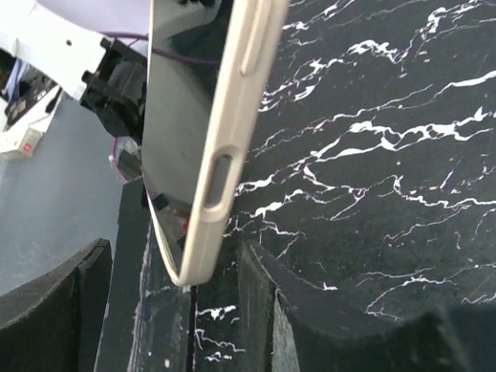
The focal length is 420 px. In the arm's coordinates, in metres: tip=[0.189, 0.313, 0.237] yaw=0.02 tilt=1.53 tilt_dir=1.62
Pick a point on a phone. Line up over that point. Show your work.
Phone: pixel (204, 96)
Where the gripper would land: (172, 247)
Gap right in the image ≈ 0.042 m
Gap up in the image ≈ 0.010 m
Image right, in the arm's axes = (cos(yaw), sin(yaw)) = (cos(0.02), sin(0.02)) = (1.000, 0.020)
Image up, in the arm's axes = (-sin(yaw), cos(yaw)) = (-0.020, 1.000)
Move = gap right × image right + gap up × image up = 0.042 × (1.000, 0.020) + 0.010 × (-0.020, 1.000) = (0.042, 0.011) m
Target = tip + move = (0.189, 0.313) + (0.042, 0.011) = (0.231, 0.324) m
Length of the move = √(0.042² + 0.011²) = 0.043 m
Lined up already (within 0.02 m)? 0.043 ≥ 0.02, so no
